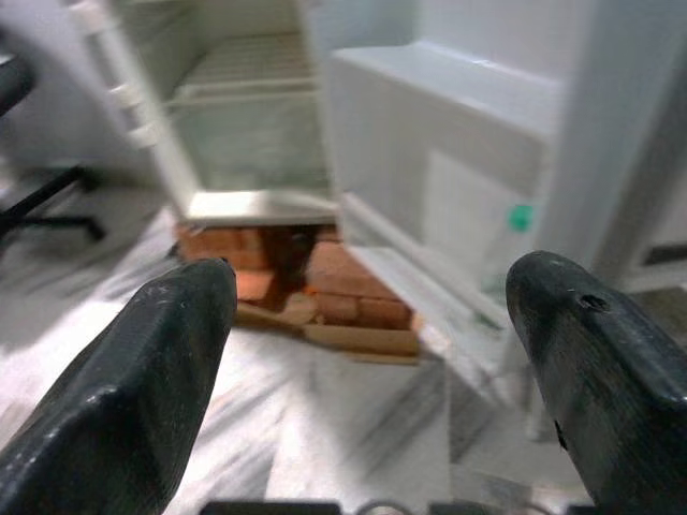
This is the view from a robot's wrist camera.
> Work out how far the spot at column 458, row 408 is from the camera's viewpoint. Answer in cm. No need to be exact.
82 cm
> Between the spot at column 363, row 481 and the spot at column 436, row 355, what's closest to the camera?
The spot at column 363, row 481
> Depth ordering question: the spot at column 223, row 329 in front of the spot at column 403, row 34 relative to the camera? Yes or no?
Yes
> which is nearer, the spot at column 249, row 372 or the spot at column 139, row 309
The spot at column 139, row 309
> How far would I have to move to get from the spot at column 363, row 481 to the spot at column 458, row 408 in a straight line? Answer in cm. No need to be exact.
22 cm
